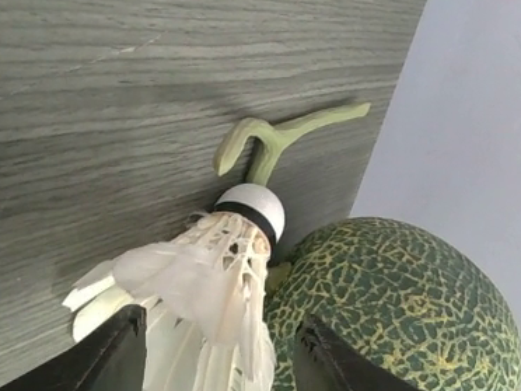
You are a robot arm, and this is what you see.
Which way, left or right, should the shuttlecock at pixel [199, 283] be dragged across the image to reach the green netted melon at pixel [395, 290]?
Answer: Right.
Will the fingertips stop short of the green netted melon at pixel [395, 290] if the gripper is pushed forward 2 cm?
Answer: Yep.
